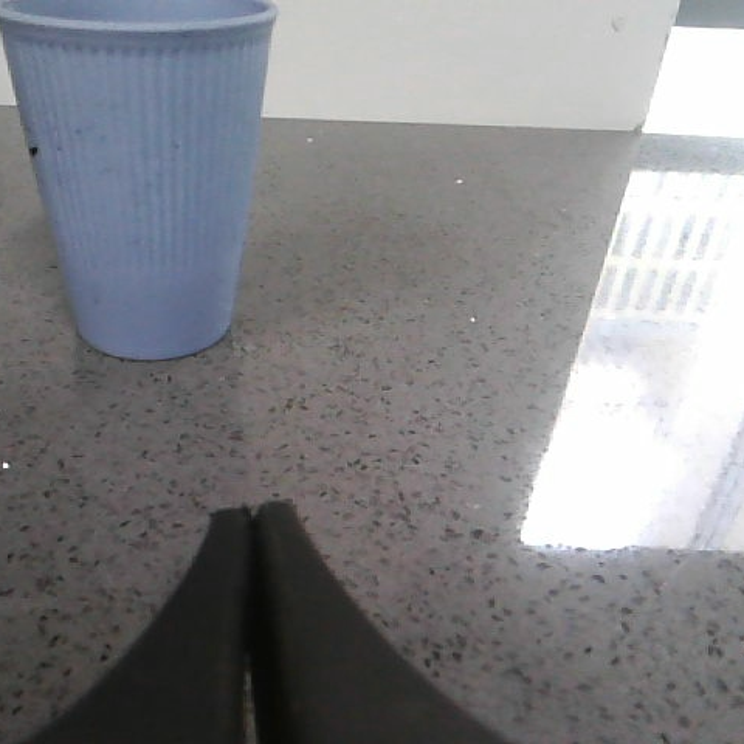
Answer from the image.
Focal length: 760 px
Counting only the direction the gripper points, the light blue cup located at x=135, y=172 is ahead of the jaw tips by 117 mm.
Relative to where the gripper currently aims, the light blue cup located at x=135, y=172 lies 34 mm left and 44 mm up.
